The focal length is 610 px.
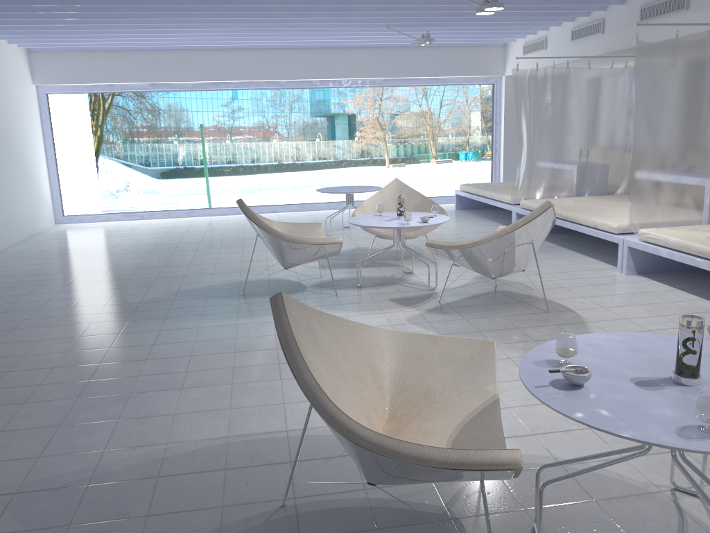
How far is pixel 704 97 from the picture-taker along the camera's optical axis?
4.94 metres

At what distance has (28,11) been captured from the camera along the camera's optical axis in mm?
5969

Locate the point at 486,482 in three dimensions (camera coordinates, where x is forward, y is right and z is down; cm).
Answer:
(221, 47, 78)

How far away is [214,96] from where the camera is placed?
424 inches

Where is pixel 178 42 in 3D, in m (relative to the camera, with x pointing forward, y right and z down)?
(8.50, -2.44, -3.09)

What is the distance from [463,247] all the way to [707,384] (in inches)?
96.1

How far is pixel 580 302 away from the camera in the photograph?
14.3ft

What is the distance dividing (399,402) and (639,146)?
149 inches

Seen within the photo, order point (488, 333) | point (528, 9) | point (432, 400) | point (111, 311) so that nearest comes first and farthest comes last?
point (432, 400), point (488, 333), point (111, 311), point (528, 9)

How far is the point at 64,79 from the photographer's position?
8.71 m

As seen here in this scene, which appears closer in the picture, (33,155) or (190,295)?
(190,295)

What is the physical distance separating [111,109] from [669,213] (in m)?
8.96

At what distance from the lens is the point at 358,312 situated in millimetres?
4304

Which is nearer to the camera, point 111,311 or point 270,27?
point 111,311

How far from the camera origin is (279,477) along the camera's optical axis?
7.51ft

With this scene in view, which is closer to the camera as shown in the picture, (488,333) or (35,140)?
(488,333)

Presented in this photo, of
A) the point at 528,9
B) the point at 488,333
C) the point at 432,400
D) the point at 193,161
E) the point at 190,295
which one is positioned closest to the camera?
the point at 432,400

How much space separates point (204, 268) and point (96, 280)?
950 millimetres

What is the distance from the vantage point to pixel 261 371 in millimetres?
3303

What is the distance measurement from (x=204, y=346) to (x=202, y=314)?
70 cm

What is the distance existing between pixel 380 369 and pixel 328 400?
24.2 inches

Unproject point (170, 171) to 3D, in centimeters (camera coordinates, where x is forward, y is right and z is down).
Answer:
(1090, -328, -169)

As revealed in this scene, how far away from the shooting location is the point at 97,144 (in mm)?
10619
